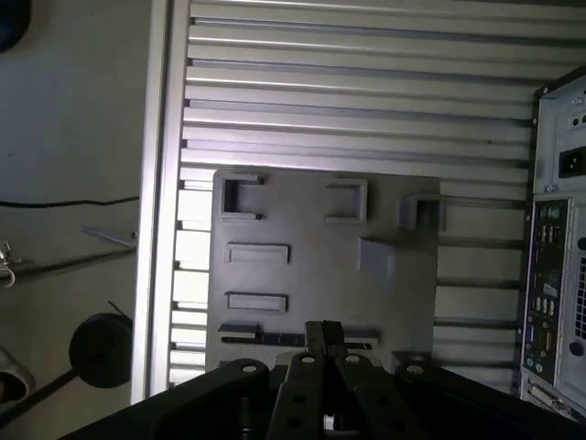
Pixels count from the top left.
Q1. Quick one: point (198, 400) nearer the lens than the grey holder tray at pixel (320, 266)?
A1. yep

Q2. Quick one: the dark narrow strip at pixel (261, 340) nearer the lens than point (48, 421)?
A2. yep

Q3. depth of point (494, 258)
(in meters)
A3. about 0.350 m

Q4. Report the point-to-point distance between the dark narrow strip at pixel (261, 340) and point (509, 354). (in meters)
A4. about 0.243 m

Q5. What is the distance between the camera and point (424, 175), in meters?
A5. about 0.349 m

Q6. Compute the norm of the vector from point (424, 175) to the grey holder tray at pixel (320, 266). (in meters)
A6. about 0.133 m

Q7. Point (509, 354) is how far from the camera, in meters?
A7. about 0.351 m

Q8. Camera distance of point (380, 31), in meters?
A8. about 0.347 m

